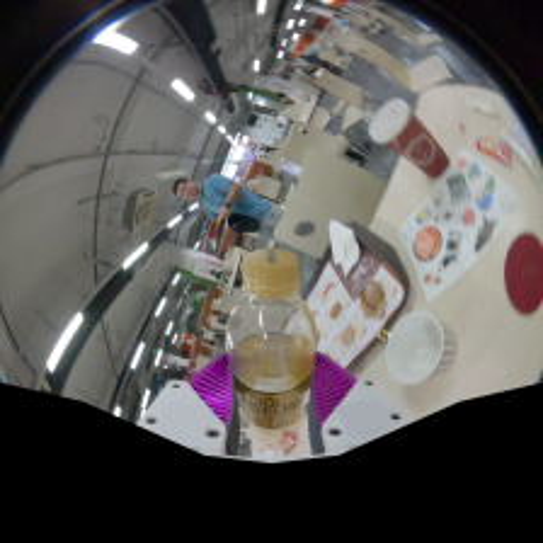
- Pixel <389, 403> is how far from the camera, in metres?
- 0.067 metres.
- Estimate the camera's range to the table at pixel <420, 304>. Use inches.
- 9.4 inches.
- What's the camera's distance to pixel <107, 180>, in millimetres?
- 2595 millimetres.
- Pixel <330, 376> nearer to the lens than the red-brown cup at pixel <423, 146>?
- Yes.
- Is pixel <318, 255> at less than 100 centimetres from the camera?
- Yes.
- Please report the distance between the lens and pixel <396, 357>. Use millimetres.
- 196 millimetres.
